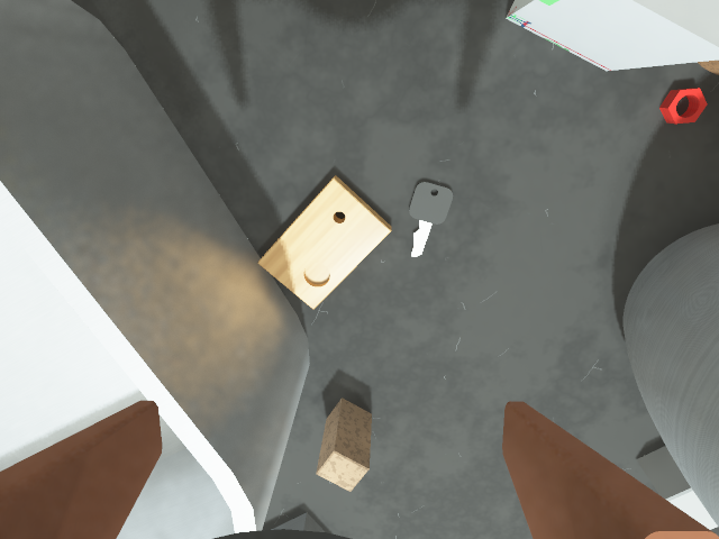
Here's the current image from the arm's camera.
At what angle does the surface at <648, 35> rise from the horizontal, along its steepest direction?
90°
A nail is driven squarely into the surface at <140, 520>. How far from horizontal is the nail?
0°
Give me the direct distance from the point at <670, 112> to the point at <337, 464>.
0.259 metres
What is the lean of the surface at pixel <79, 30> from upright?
0°
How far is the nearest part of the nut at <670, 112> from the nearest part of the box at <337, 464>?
0.244 metres
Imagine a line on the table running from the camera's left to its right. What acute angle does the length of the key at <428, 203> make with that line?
75°
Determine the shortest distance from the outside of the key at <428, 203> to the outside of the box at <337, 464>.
0.112 metres
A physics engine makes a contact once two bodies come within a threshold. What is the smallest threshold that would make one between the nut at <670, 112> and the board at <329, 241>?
0.152 metres
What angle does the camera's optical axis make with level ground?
69°
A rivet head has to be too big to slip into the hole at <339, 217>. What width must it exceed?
0.007 metres
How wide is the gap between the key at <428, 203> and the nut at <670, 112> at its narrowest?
0.113 metres
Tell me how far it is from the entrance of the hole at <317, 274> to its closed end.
0.004 metres
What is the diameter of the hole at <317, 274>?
0.016 metres
